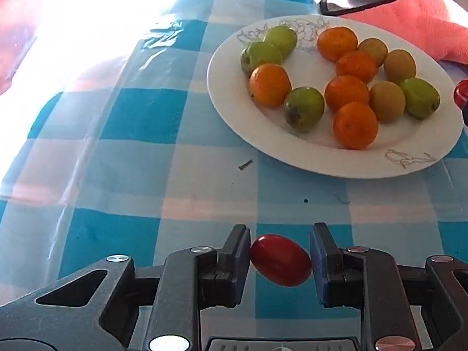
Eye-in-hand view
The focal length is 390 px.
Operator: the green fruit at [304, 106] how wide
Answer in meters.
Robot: ~0.026 m
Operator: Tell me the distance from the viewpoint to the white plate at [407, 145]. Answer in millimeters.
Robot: ~257 mm
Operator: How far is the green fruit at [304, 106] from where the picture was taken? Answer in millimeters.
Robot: ~252 mm
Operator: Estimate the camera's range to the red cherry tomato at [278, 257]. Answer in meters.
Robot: ~0.130 m
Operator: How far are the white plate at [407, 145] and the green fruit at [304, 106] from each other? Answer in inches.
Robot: ~3.0 in
